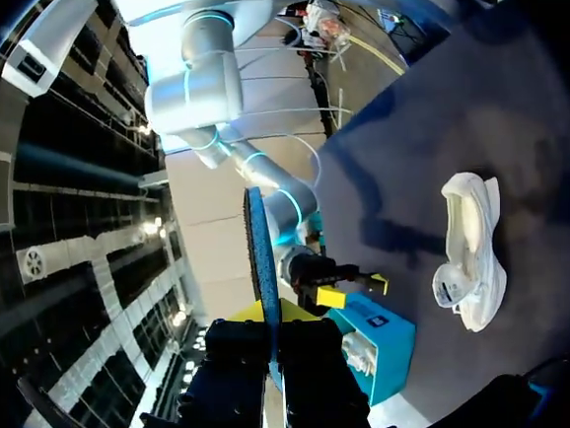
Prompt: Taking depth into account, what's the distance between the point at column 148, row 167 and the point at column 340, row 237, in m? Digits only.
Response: 7.152

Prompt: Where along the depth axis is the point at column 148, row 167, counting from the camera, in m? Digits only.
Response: 5.860

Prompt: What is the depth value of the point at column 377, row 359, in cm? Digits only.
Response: 40.8

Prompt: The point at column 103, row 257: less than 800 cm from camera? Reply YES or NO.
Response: YES

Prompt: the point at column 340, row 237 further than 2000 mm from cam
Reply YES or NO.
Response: NO

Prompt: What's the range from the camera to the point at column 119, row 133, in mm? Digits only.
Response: 4293

